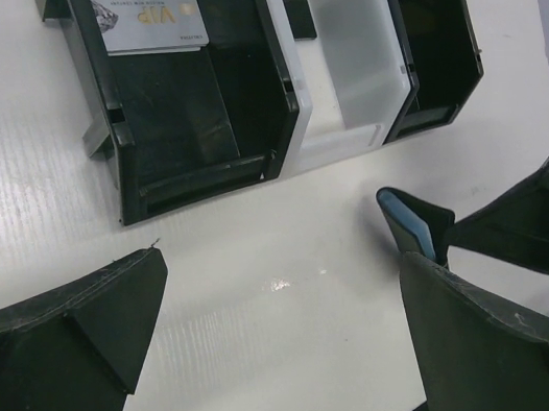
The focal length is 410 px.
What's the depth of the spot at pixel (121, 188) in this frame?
Roughly 0.229 m
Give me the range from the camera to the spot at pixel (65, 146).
Roughly 0.267 m
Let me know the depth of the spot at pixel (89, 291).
Roughly 0.101 m
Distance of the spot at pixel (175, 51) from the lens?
Roughly 0.308 m
